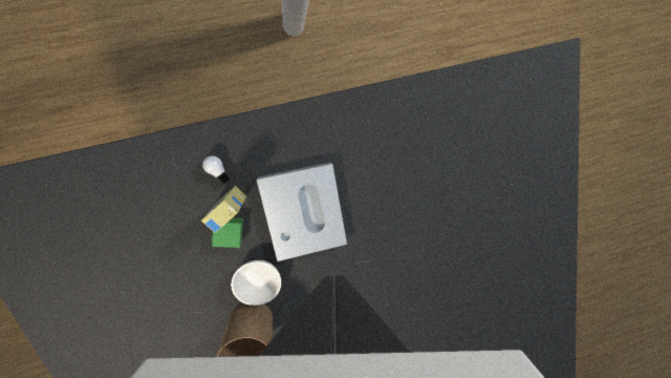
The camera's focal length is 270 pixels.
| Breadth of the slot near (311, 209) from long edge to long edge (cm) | 3.7 |
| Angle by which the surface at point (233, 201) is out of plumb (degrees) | 0 |
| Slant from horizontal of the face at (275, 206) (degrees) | 0 |
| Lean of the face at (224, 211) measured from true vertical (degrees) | 89 |
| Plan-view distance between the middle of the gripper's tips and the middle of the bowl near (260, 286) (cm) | 20.6 |
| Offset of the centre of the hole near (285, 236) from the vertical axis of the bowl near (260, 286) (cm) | 9.7 |
